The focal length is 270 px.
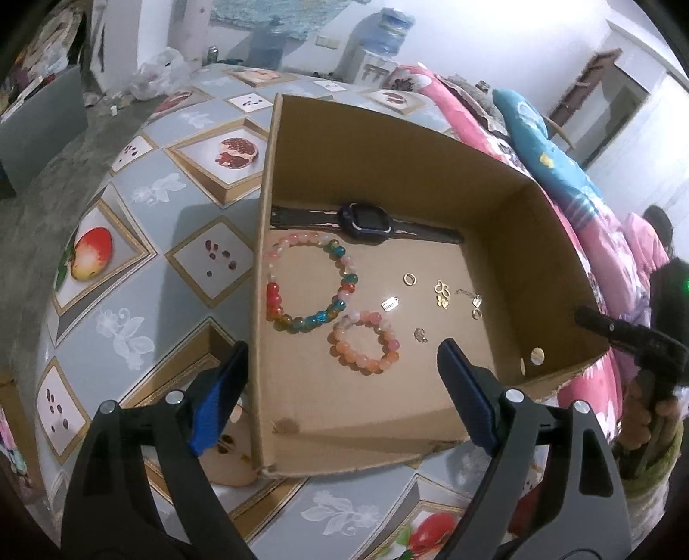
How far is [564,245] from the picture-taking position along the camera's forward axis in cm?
21.4

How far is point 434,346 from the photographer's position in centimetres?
22.5

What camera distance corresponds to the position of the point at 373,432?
0.550 ft

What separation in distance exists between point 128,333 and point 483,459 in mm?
331

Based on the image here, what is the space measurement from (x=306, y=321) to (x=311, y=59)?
2178 mm

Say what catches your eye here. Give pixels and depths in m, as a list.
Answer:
- table (142,302): 0.158 m

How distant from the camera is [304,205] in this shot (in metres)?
0.251

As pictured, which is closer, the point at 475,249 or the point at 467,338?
the point at 467,338

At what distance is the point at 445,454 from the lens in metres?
0.180

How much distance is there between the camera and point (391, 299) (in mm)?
234

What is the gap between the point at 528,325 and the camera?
25.7cm

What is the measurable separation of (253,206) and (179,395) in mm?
205

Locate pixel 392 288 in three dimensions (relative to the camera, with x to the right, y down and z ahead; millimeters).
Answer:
(42, 13, 240)

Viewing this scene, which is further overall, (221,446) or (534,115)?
(534,115)

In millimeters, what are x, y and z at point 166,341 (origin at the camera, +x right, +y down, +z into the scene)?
(-131, 49, 154)

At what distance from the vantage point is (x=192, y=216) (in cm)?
20.7

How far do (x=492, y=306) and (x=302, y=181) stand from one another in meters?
0.252

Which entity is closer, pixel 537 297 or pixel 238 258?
pixel 238 258
